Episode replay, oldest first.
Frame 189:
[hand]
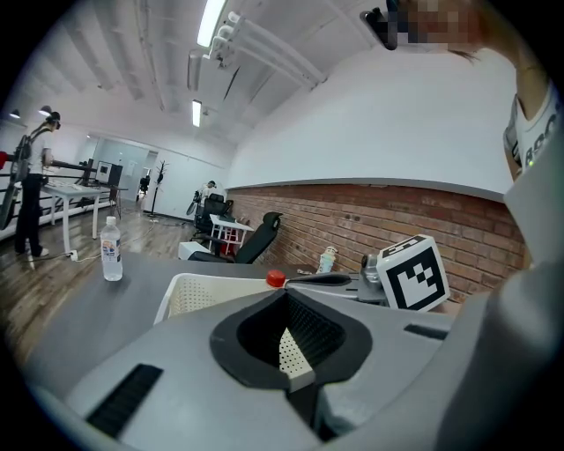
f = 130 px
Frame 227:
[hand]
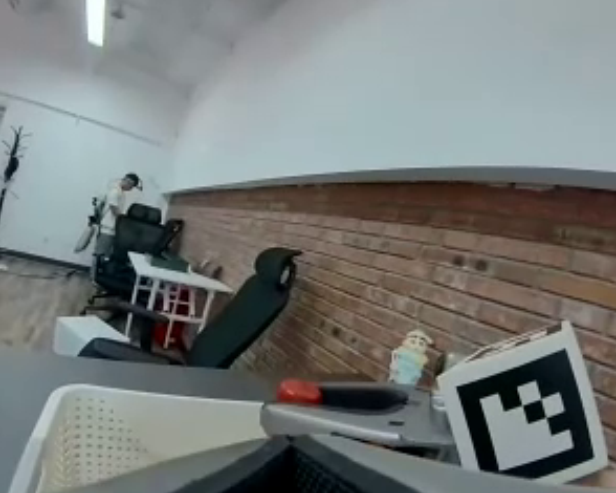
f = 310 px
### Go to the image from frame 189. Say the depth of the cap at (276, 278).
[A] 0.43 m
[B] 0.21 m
[B] 0.21 m

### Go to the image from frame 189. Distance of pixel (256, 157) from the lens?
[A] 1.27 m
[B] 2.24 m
[B] 2.24 m

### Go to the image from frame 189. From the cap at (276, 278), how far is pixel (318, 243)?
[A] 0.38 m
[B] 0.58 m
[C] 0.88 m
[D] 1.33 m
[C] 0.88 m

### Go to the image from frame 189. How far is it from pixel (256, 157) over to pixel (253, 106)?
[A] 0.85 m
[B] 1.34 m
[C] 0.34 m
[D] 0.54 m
[B] 1.34 m

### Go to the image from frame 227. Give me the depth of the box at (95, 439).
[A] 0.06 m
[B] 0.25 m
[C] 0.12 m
[B] 0.25 m

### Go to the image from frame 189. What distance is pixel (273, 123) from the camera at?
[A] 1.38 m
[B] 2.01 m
[B] 2.01 m

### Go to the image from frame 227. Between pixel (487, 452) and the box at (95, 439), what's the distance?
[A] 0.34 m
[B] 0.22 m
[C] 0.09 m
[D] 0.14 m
[A] 0.34 m

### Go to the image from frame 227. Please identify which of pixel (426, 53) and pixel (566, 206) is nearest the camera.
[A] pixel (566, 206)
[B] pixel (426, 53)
[A] pixel (566, 206)

